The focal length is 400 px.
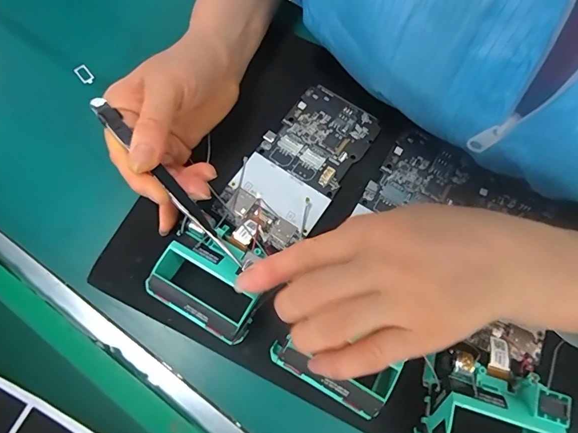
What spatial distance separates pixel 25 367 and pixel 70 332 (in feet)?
0.100

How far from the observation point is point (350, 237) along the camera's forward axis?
0.651ft

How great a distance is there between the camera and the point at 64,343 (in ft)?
0.812

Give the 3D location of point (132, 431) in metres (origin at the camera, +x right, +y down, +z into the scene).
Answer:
(-0.090, 0.123, 0.229)

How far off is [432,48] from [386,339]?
0.155 metres

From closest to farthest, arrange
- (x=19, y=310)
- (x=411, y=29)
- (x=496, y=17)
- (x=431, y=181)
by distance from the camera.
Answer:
1. (x=496, y=17)
2. (x=411, y=29)
3. (x=19, y=310)
4. (x=431, y=181)

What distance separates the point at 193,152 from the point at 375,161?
13.6cm

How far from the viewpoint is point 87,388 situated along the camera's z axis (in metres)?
0.238

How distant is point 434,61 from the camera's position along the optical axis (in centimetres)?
22.0

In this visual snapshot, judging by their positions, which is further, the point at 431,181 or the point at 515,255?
the point at 431,181

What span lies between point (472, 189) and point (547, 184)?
66 mm

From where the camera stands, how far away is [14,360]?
24.3 cm

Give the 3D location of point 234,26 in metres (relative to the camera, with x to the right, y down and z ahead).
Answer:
(-0.037, -0.130, 0.273)

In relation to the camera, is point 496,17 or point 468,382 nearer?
point 496,17

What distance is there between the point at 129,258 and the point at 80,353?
65mm

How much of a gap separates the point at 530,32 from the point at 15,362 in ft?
1.088

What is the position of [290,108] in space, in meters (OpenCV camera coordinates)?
(0.001, -0.084, 0.310)

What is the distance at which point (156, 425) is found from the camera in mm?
232

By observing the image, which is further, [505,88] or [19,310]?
[19,310]

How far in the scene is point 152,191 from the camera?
22.7cm

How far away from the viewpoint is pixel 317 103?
31.3cm

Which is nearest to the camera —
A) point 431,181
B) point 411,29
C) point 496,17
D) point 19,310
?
point 496,17

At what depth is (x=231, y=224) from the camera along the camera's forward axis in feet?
0.911
